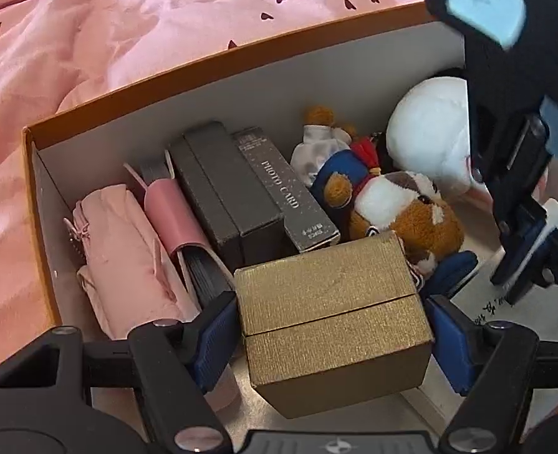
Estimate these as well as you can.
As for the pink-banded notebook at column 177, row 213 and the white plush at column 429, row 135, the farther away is the white plush.
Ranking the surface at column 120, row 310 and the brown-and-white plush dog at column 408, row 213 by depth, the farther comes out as the brown-and-white plush dog at column 408, row 213.
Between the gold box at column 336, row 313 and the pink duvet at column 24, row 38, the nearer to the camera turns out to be the gold box.
